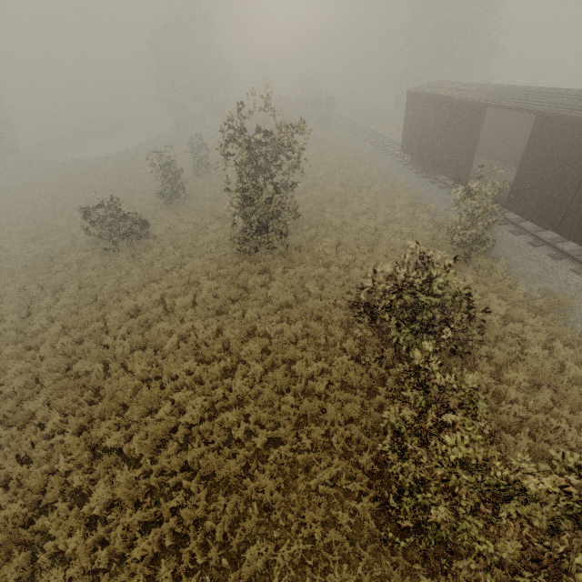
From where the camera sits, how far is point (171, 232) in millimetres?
18125

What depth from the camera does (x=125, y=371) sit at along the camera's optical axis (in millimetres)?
10188

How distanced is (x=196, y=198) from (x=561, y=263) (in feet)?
72.1

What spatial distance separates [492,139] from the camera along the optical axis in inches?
665

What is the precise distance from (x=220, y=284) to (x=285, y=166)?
672 inches

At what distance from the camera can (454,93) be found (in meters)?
15.0

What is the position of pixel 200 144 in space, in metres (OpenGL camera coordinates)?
(-7.96, 12.92, -25.61)

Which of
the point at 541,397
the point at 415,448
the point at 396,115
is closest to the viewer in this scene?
the point at 415,448

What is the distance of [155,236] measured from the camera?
1833 centimetres

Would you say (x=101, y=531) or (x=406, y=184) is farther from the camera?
(x=406, y=184)

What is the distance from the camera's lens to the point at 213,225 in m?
17.3

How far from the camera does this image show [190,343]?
1019 centimetres

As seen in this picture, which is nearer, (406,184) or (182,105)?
(406,184)

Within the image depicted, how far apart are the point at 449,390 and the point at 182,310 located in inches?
397

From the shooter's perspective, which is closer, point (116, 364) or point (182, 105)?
point (116, 364)

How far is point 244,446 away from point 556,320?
1021 cm

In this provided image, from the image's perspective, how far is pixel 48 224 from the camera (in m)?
21.5

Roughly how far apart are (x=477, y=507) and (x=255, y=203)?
1125cm

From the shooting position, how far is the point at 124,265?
15.5 metres

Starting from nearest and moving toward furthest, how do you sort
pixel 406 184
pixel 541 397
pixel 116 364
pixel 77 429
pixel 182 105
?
1. pixel 541 397
2. pixel 77 429
3. pixel 116 364
4. pixel 406 184
5. pixel 182 105
